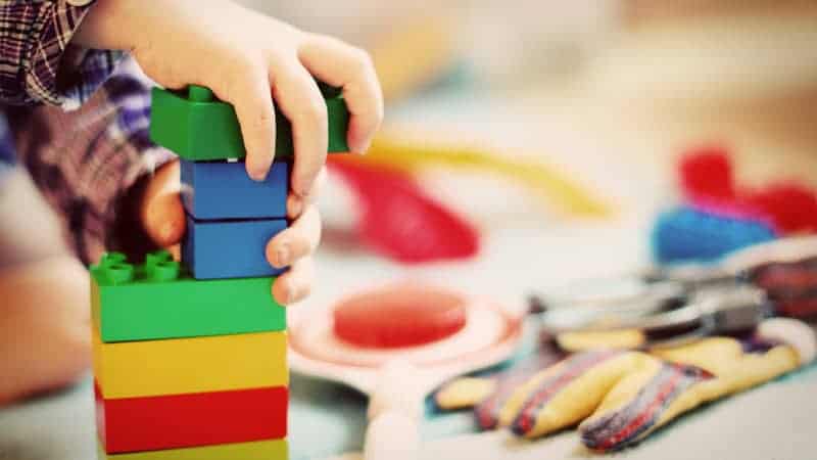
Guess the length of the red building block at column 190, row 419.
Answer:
approximately 6.2 cm
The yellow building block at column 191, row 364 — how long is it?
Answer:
approximately 6.2 cm
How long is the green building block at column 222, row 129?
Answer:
approximately 6.2 cm
